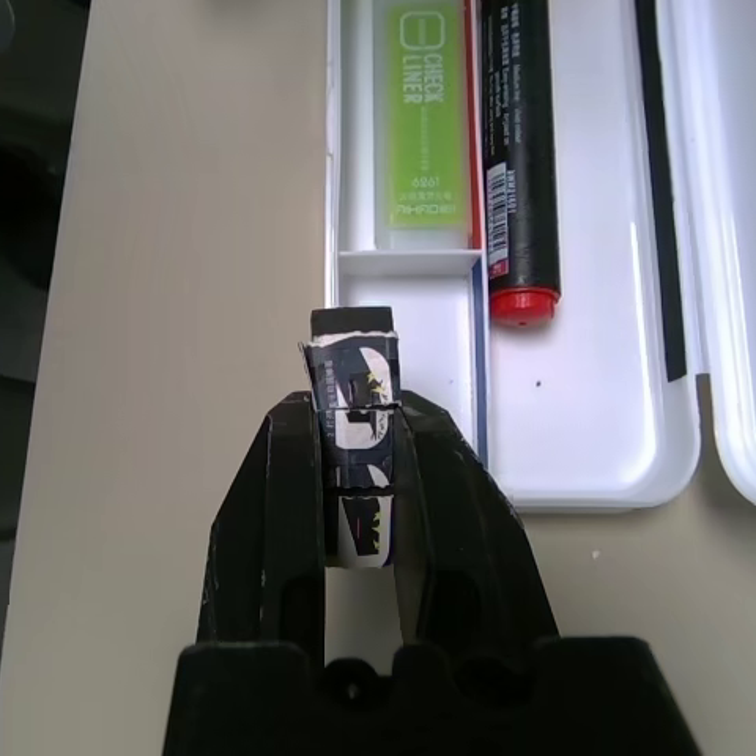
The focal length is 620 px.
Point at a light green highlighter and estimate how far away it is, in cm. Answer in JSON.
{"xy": [422, 148], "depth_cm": 15.7}
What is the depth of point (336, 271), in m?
0.162
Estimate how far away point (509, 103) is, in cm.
15.5
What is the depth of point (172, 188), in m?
0.176
